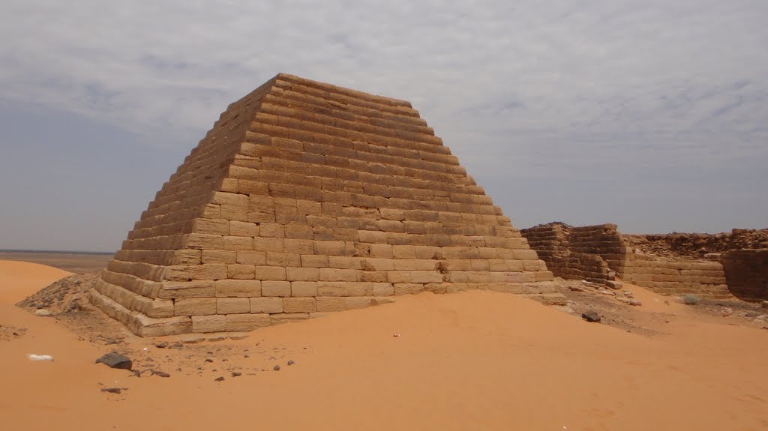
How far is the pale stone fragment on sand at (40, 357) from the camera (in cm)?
505.9
